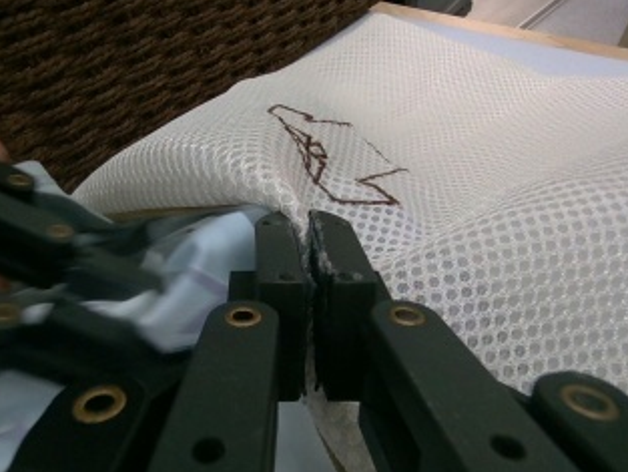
camera to the point at <7, 256> distance pls
a) 2.8 cm b) 5.6 cm c) 11.3 cm
=> c
Check whether the point at <414, 348> lies at a greater depth than the point at <135, 179>.
a) No b) Yes
=> a
Tell me the distance between the camera and the point at <129, 25>.
a) 11.0 cm b) 2.4 cm c) 23.4 cm d) 5.2 cm
=> c
how far away is the point at <293, 31> from the camera in this shot
a) 16.9 cm b) 33.4 cm c) 65.9 cm
=> b
I want to know how far the point at <414, 75> is from the point at <326, 55>.
a) 13.3 cm b) 7.3 cm
=> b
Tell me if the point at <414, 75> is beyond 70 cm from the camera.
a) No b) Yes
=> a
Distance of the point at <135, 179> relative to the point at <7, 256>?
a) 3.3 cm b) 9.9 cm c) 5.7 cm d) 17.1 cm
=> c
